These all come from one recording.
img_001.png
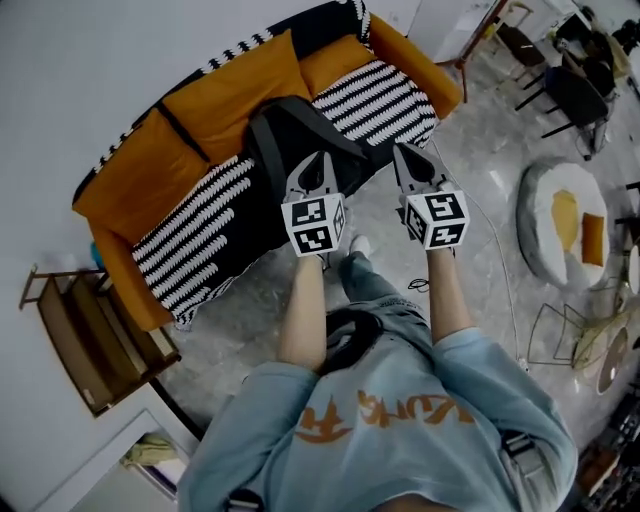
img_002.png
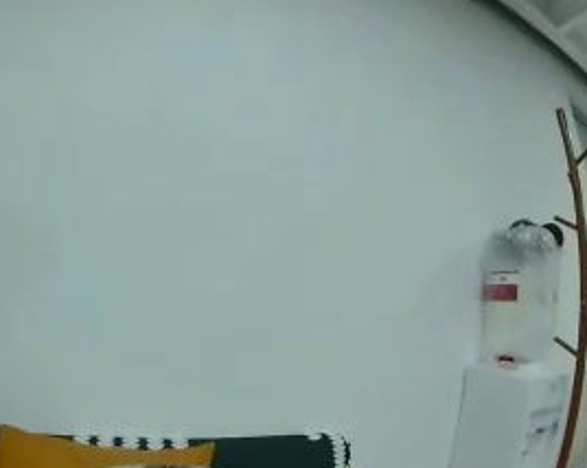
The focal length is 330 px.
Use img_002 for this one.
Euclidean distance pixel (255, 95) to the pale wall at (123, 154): 46.4 cm.
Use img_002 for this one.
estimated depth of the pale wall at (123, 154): 86.3 cm.
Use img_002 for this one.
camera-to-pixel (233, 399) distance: 84.0 cm.
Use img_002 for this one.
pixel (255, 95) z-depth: 108.3 cm.
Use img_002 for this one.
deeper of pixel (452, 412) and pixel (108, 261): Pixel (452, 412).
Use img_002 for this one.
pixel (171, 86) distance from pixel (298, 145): 43.2 cm.
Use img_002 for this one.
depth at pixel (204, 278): 88.0 cm.
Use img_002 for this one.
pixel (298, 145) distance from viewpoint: 110.3 cm.
